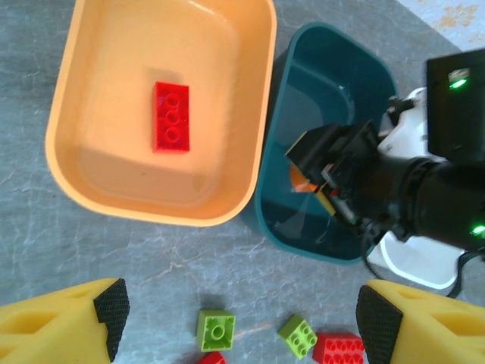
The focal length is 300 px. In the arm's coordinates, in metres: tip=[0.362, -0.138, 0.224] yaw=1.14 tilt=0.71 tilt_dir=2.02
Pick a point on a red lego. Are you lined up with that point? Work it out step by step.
Red lego: at (170, 98)
Where the gripper would land if lowered vertically: (136, 237)
Gap right in the picture ~ 0.024 m
Gap up in the picture ~ 0.129 m
Picture right, in the arm's axes = (cos(yaw), sin(yaw)) = (cos(1.14), sin(1.14)) = (0.418, 0.909)
Picture up, in the arm's axes = (-sin(yaw), cos(yaw)) = (-0.909, 0.418)
Move = gap right * picture right + gap up * picture up = 0.024 * (0.418, 0.909) + 0.129 * (-0.909, 0.418) = (-0.107, 0.076) m
Target = tip + move = (0.362, -0.138) + (-0.107, 0.076) = (0.255, -0.062) m
Distance to move = sqrt((-0.107)**2 + 0.076**2) = 0.131 m
Lined up (within 0.02 m)? 0.131 >= 0.02, so no
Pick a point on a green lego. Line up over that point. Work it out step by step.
Green lego: at (297, 333)
Where the gripper would land if lowered vertically: (136, 237)
Gap right in the picture ~ 0.168 m
Gap up in the picture ~ -0.114 m
Picture right, in the arm's axes = (cos(yaw), sin(yaw)) = (cos(1.14), sin(1.14)) = (0.418, 0.909)
Picture up, in the arm's axes = (-sin(yaw), cos(yaw)) = (-0.909, 0.418)
Move = gap right * picture right + gap up * picture up = 0.168 * (0.418, 0.909) + (-0.114) * (-0.909, 0.418) = (0.174, 0.105) m
Target = tip + move = (0.362, -0.138) + (0.174, 0.105) = (0.536, -0.033) m
Distance to move = sqrt(0.174**2 + 0.105**2) = 0.203 m
Lined up to begin with (within 0.02 m)? 0.203 >= 0.02, so no
